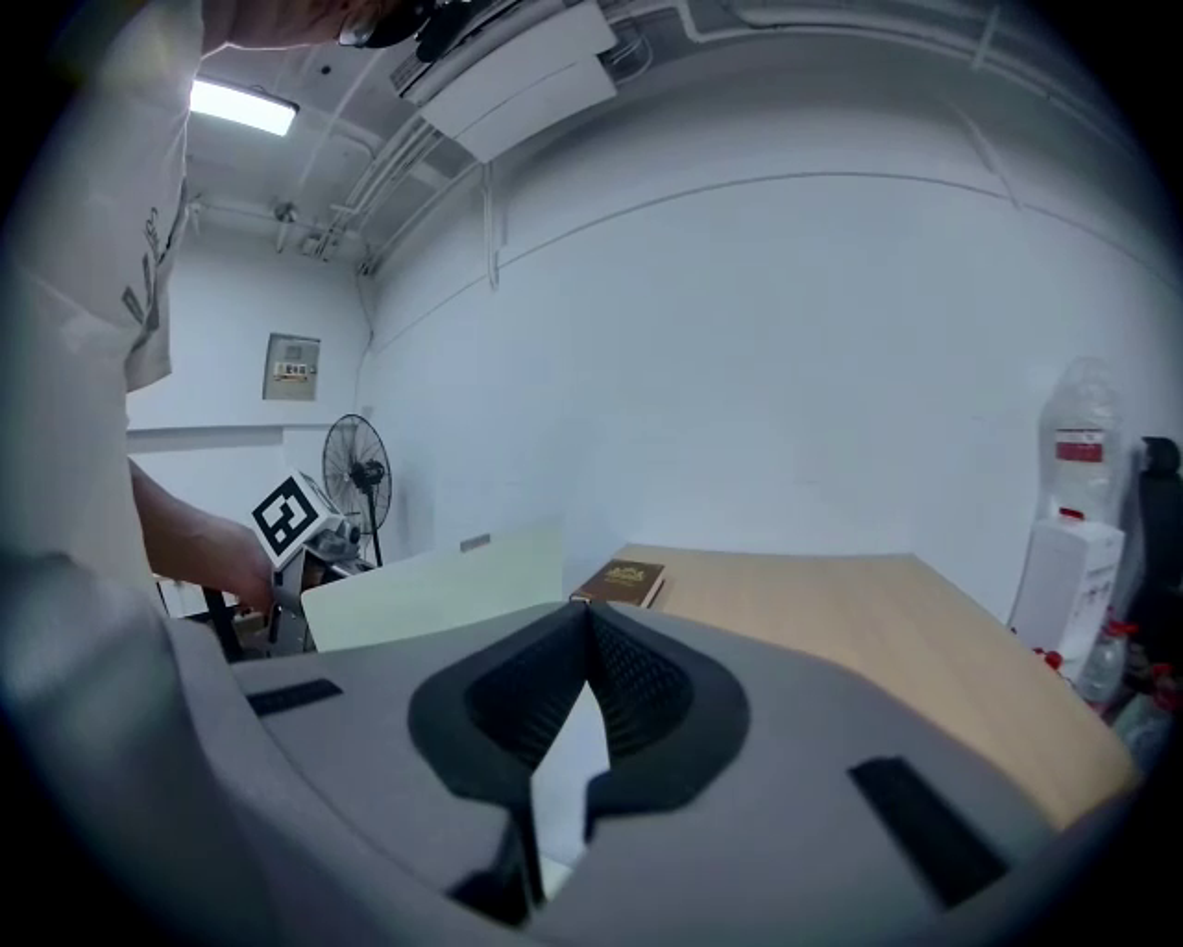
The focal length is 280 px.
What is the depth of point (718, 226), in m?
0.787
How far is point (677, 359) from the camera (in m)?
0.913
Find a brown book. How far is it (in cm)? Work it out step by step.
Position in the image: (631, 583)
Opposite edges: (588, 579), (660, 585)
Apparent size = sqrt((660 - 588)**2 + (585 - 579)**2) = 72 px
True size ~ 17.1 cm
Depth = focal length * true size / apparent size = 280 * 17.1 / 72 = 66.5 cm
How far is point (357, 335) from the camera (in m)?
1.983
